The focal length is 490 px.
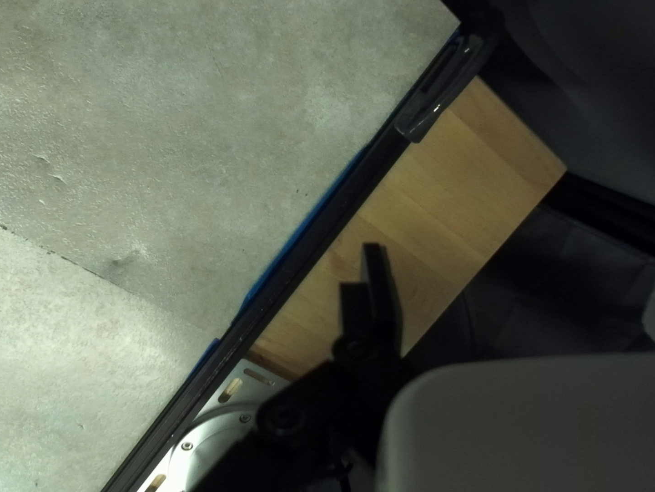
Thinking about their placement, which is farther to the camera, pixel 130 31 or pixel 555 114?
pixel 555 114

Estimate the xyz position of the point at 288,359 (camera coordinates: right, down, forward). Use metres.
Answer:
(-0.034, 0.100, 0.426)

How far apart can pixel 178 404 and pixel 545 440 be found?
1.288ft

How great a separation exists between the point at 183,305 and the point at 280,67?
197 millimetres

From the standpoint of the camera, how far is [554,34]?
0.306 m

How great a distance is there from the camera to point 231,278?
0.386 m

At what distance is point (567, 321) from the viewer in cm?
133.2

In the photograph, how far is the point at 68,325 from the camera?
372 millimetres

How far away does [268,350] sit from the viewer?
0.418 meters

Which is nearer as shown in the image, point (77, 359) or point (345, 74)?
point (345, 74)

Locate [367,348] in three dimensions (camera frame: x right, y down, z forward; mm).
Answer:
(9, 23, 107)

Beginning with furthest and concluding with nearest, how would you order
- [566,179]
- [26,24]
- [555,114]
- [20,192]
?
1. [566,179]
2. [555,114]
3. [20,192]
4. [26,24]

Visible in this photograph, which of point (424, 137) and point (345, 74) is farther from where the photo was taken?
point (424, 137)

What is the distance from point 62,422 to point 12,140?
0.234m

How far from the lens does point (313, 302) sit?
409 mm

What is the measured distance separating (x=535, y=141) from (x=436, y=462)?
38.7 cm

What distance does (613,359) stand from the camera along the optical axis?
0.273 ft

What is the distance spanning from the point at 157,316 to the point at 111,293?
0.129 feet

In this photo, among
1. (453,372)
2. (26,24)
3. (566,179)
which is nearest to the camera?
(453,372)

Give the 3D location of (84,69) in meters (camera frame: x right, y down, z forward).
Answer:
(-0.156, -0.113, 0.311)

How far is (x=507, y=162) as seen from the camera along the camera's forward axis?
40.4 cm

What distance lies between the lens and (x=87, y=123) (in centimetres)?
32.3

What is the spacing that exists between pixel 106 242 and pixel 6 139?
0.091 meters
